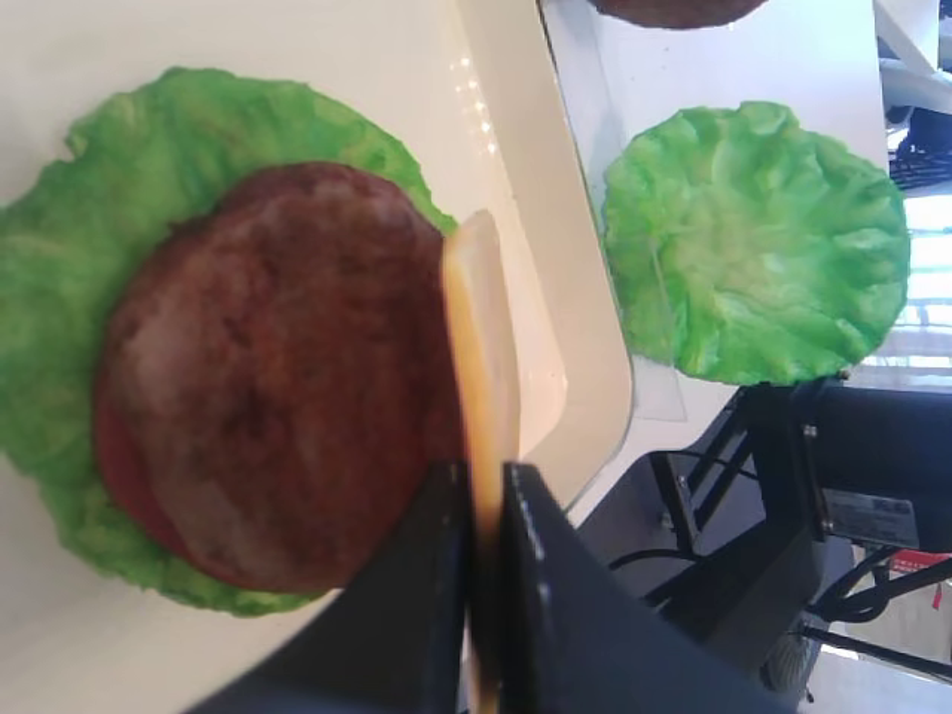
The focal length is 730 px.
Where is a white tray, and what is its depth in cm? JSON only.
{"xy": [454, 75], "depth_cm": 23.4}
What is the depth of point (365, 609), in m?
0.076
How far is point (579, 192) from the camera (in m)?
0.248
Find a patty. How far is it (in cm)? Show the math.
Location: (278, 402)
Edges: (146, 530), (428, 223)
Size in pixels = √((428 − 146)² + (530 − 223)²) = 417 px
Physical size ≈ 8.7 cm
Distance from the camera = focal length × physical size / size in pixels = 730 × 8.7 / 417 = 15.2 cm
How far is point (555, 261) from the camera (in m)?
0.263
